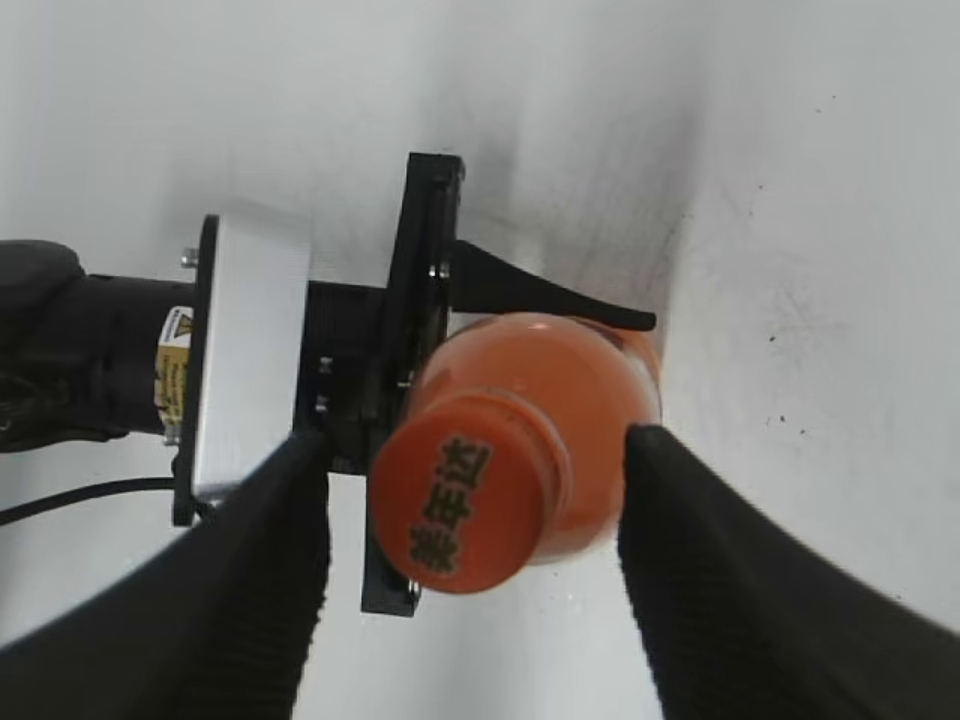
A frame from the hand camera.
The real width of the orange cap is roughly 1.3in.
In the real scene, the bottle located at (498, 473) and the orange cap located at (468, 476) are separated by 0.2in, point to point.
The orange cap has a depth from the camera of 4.5in.
